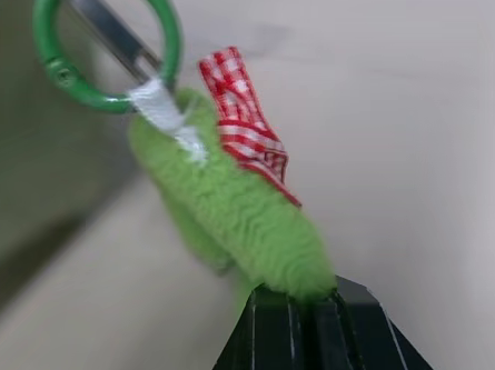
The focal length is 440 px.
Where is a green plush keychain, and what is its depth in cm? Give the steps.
Position in the image: (215, 159)
Endpoints: (147, 171), (251, 87)
Size in the image = √((251 − 147)² + (171 − 87)²) = 134 px
Actual size ≈ 3.0 cm
Distance = focal length × actual size ÷ size in the image = 440 × 3.0 ÷ 134 = 9.9 cm
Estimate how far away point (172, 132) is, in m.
0.092
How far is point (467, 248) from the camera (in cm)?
12.6
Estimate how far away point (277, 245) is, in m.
0.084
